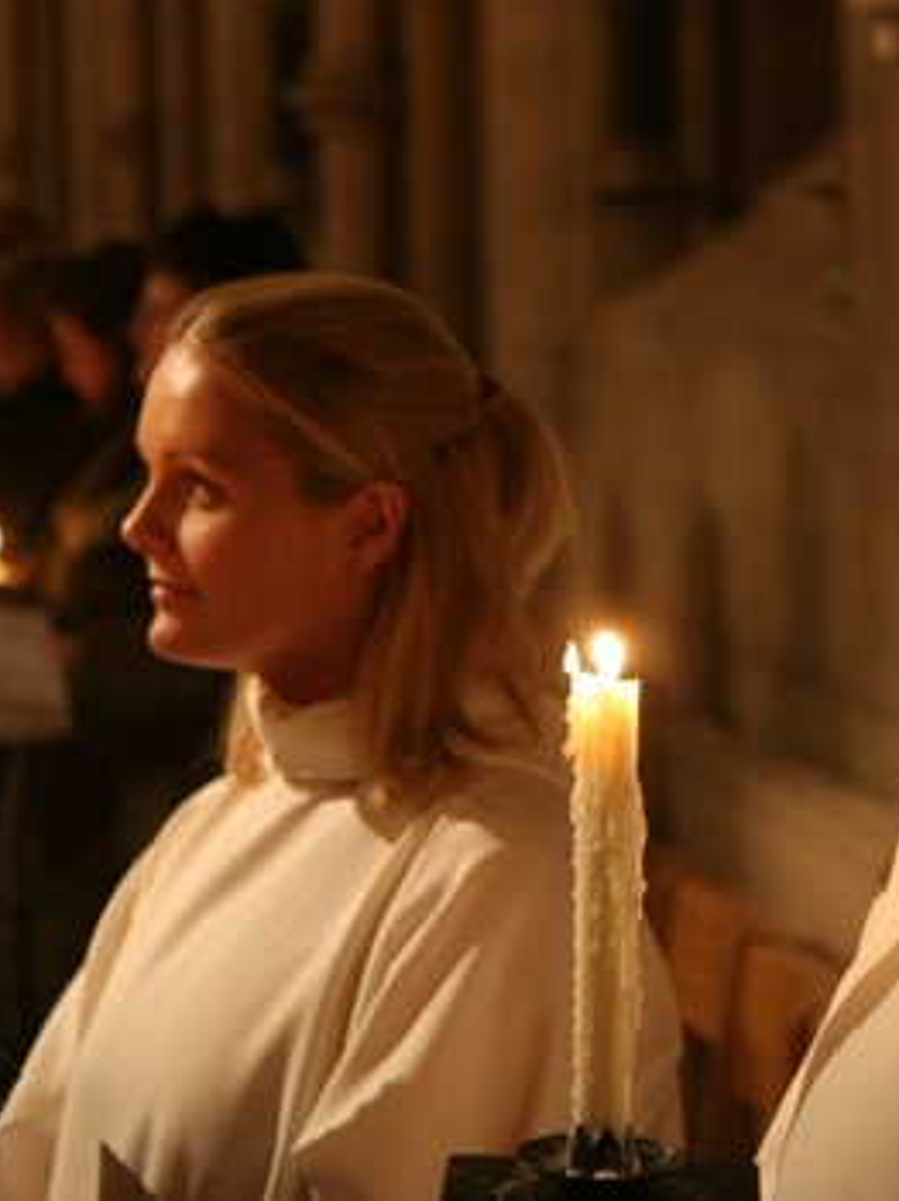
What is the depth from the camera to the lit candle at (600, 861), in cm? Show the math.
Opposite edges: (607, 630), (614, 1156)
True span across the line of sight ≈ 32.8 cm
Span in the image = √((614 - 607)² + (1156 - 630)²) = 526 px
Focal length ≈ 4040 px
Depth = focal length · true span / span in the image = 4040 · 32.8 / 526 = 251.9 cm
